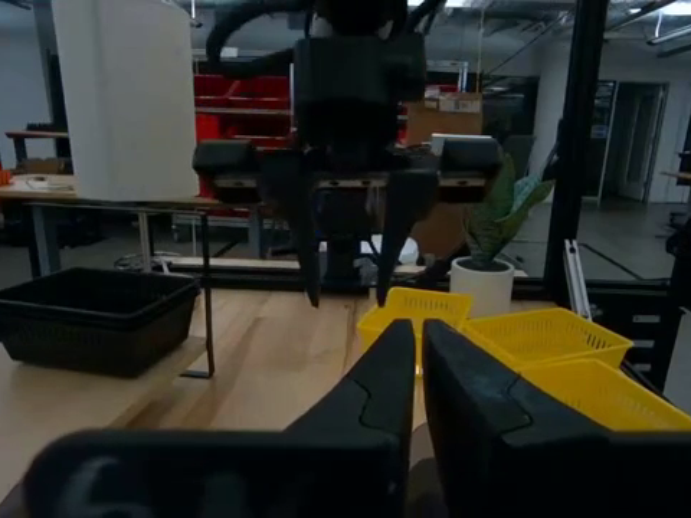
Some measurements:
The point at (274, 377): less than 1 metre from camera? Yes
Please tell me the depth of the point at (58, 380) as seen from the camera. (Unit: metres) I'd say 0.430 metres.
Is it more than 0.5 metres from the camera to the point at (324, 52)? No
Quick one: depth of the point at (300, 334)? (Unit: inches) About 25.1 inches from the camera.
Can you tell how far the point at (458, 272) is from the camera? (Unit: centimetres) I'd estimate 70.4 centimetres.
